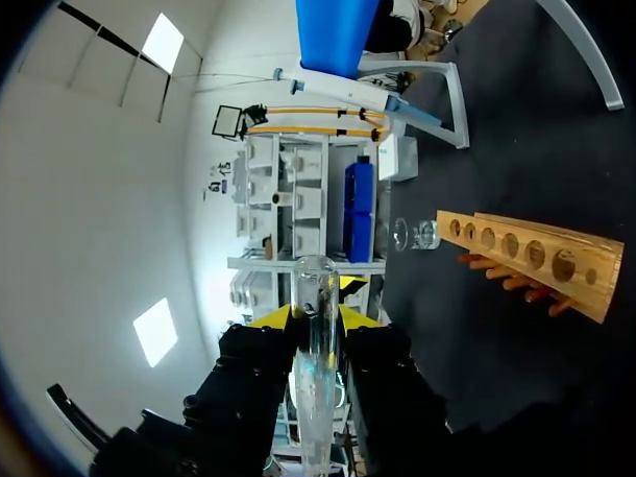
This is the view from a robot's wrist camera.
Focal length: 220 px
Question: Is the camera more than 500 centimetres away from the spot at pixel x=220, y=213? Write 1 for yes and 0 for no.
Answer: 0

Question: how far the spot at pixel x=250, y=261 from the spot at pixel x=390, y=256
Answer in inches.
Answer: 58.9 inches.

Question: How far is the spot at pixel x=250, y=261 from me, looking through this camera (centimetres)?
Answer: 192.2 centimetres.

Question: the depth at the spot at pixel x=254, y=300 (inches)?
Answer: 79.0 inches.

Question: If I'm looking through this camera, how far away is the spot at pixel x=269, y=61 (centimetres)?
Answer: 200.0 centimetres.

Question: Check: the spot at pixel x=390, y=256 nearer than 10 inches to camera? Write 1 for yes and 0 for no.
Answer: 0

